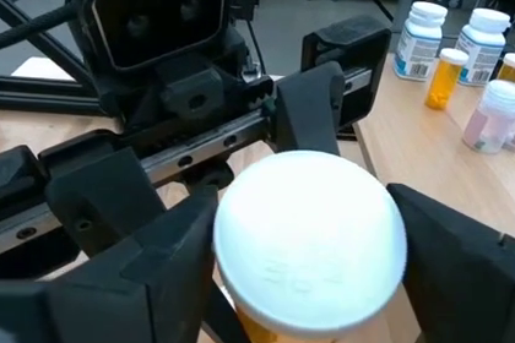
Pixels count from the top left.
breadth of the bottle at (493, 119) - 3.2cm.
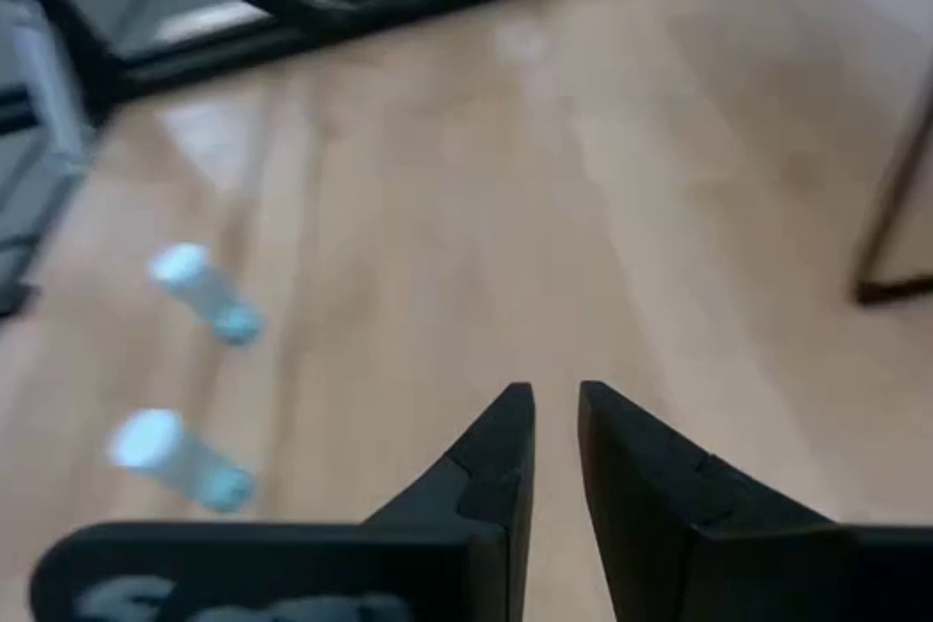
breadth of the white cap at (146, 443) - 3.0cm.
